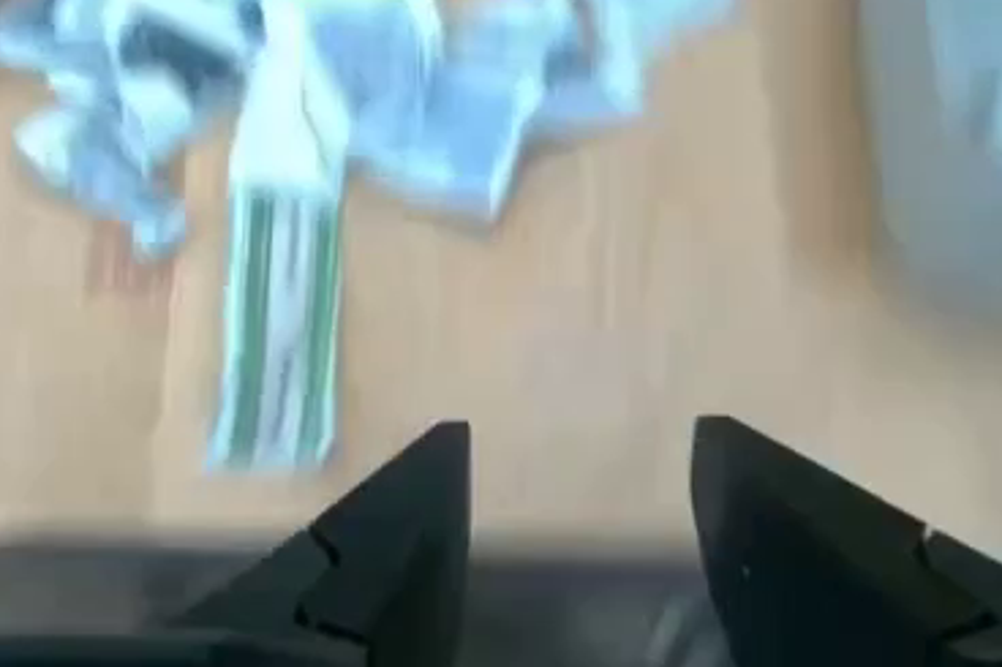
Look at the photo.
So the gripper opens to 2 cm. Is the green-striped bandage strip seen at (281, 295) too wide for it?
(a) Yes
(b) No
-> a
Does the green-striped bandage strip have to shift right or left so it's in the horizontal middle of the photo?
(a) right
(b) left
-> a
